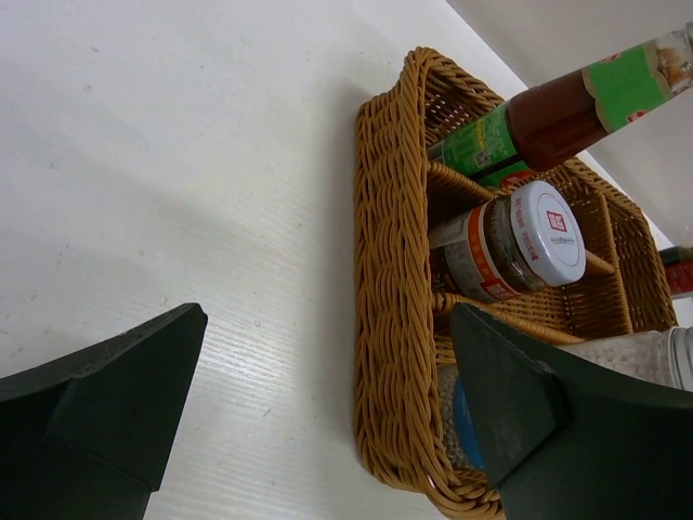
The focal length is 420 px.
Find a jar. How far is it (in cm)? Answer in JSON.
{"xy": [518, 244], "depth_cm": 22.8}
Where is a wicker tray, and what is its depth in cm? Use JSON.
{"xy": [405, 192], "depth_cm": 24.0}
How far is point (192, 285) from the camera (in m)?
0.209
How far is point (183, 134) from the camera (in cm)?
23.0
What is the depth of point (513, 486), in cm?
9.6
